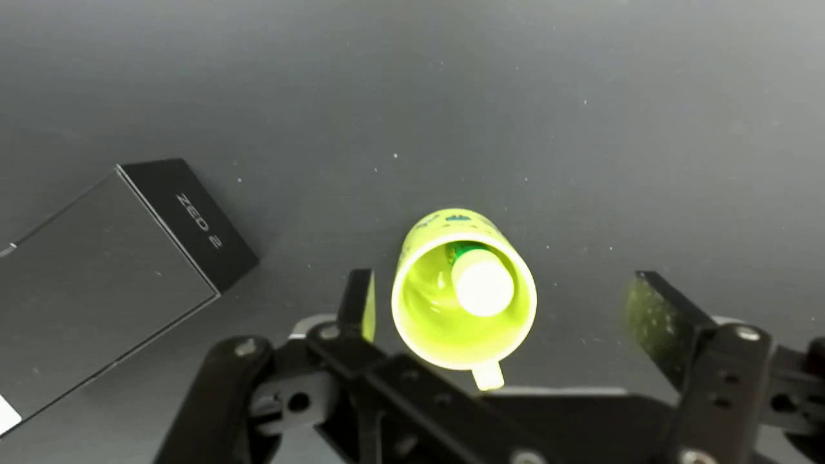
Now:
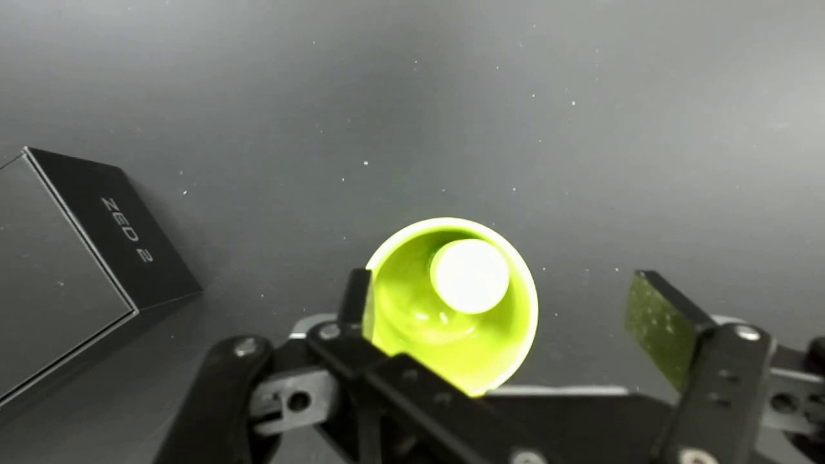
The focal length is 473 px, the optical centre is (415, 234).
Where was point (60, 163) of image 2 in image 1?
[142, 171]
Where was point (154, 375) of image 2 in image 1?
[225, 326]
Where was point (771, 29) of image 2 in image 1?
[784, 27]
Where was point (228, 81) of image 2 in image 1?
[271, 79]
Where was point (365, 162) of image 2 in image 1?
[395, 154]
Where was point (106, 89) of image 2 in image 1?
[164, 87]
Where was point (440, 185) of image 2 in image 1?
[461, 175]
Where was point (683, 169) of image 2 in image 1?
[682, 162]
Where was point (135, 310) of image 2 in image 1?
[217, 293]
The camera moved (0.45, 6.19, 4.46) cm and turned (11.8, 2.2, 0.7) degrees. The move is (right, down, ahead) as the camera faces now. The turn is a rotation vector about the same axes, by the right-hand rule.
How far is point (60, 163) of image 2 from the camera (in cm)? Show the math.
Match in image 1: (142, 171)
Lens distortion: small
Corrected for the turn = (142, 171) rotated by (-11.8, -2.2, -0.7) degrees = (119, 272)
Shift in y = 272 - 163 = 109 px
Pixels from centre = 272 - 234 = 38 px
Depth = (focal length * move down - pixels from centre * move ahead) / shift = (473 * 6.19 - 38 * 4.46) / 109 = (2927.87 - 169.48) / 109 = 2758.39 / 109 = 25.3 cm
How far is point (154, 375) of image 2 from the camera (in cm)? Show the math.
Match in image 1: (225, 326)
Lens distortion: small
Corrected for the turn = (225, 326) rotated by (-11.8, -2.2, -0.7) degrees = (192, 438)
Shift in y = 438 - 375 = 63 px
Pixels from centre = 438 - 234 = 204 px
Depth = (focal length * move down - pixels from centre * move ahead) / shift = (473 * 6.19 - 204 * 4.46) / 63 = (2927.87 - 909.84) / 63 = 2018.03 / 63 = 32.0 cm
